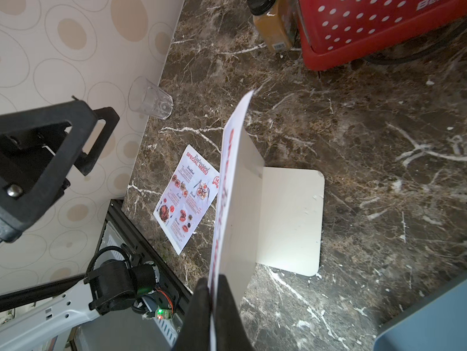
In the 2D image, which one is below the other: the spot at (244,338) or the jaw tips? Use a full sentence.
In the 2D image, the spot at (244,338) is below the jaw tips.
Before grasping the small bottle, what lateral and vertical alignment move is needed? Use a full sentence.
Lining the jaws up with the small bottle requires a translation of 0.087 meters right and 0.155 meters up.
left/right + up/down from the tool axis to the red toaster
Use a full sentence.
The end effector points straight at the red toaster after shifting 0.164 meters right and 0.128 meters up.
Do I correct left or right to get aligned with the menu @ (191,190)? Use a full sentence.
To center on the menu @ (191,190), the arm must translate left.
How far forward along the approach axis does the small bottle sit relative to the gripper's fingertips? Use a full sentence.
The remaining forward travel before the fingers are even with the small bottle is 0.288 meters.
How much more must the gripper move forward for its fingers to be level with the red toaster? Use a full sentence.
Along the gripper's pointing direction, the red toaster lies ahead of the fingertips by 0.226 meters.
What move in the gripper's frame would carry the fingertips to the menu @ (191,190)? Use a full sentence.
Measured from the fingertips in the end effector's frame, the menu @ (191,190) lies 0.048 meters left, 0.149 meters down and 0.333 meters forward.
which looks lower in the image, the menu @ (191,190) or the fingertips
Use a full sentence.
The fingertips are lower in the image.
